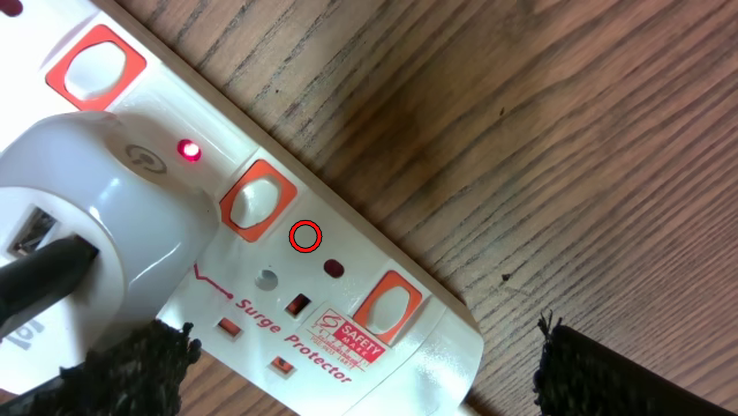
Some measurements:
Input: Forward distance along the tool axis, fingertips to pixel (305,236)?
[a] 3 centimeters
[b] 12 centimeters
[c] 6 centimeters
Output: a
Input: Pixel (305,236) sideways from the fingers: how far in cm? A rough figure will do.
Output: Left: 2 centimeters
